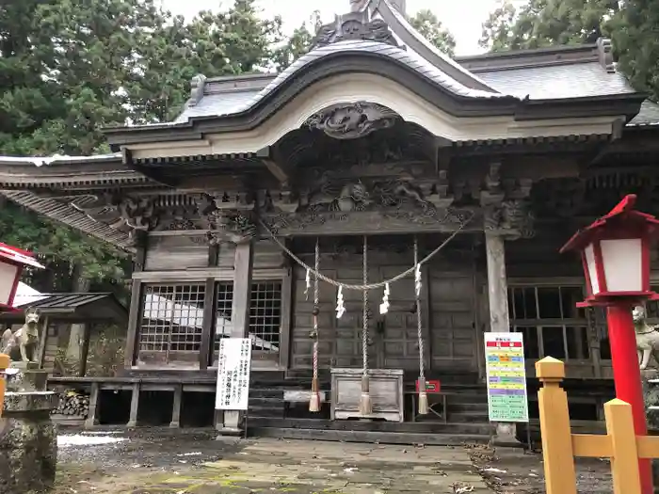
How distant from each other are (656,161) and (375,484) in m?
6.39

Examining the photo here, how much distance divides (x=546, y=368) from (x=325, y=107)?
211 inches

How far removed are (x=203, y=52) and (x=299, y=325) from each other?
18058 mm

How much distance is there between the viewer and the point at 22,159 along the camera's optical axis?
881cm

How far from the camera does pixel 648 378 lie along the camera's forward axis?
13.4 ft

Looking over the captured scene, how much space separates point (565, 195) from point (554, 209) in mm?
354

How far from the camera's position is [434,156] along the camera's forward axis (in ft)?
24.1

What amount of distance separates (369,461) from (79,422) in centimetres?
726

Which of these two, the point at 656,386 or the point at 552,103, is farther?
the point at 552,103

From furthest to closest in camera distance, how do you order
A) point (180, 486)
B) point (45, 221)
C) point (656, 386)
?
point (45, 221)
point (180, 486)
point (656, 386)

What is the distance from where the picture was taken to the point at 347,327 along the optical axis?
9836 mm

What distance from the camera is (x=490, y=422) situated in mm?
7105

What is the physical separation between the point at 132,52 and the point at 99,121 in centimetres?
521

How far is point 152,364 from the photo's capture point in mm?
10250

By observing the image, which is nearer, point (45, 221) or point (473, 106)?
point (473, 106)

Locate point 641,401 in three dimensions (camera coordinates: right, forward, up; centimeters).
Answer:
(199, 306, -99)

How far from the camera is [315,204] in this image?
823 cm

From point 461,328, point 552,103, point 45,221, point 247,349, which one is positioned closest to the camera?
point 552,103

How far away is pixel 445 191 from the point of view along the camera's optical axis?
755 centimetres

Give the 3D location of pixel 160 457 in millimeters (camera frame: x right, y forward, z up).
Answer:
(-2250, 6383, -2808)

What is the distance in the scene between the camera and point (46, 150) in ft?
54.2

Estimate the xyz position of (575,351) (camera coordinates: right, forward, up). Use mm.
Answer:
(4582, 8922, -1945)
